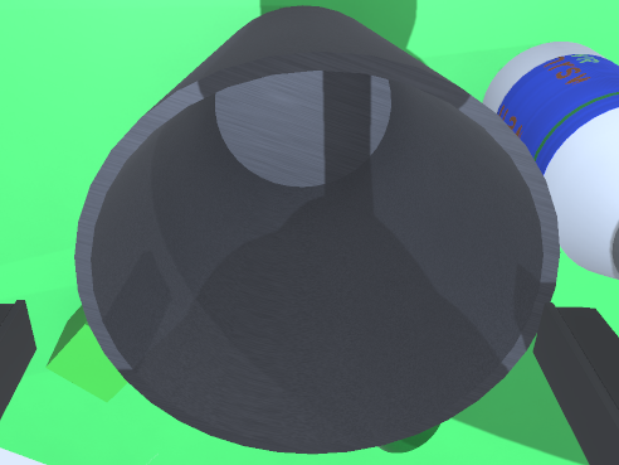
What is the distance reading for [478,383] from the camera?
136mm

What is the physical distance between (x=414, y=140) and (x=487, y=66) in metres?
0.04

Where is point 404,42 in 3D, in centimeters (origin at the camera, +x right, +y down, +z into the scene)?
(3.0, -6.0, 20.2)

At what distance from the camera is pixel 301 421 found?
148 mm

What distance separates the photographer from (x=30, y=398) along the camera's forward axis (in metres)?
0.28

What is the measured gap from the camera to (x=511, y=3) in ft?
0.65

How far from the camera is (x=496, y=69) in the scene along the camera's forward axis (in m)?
0.21

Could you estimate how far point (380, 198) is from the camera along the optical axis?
199mm

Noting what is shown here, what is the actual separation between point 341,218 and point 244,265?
39 mm

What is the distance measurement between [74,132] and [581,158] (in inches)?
6.19

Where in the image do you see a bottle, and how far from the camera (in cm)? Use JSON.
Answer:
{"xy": [604, 165], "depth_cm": 14.7}

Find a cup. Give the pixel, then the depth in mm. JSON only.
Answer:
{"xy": [316, 242], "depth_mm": 198}

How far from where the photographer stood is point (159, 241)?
6.05 inches

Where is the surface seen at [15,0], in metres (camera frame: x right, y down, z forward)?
(-0.090, -0.071, 0.190)

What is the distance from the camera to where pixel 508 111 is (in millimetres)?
191

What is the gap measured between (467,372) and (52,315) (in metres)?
0.18
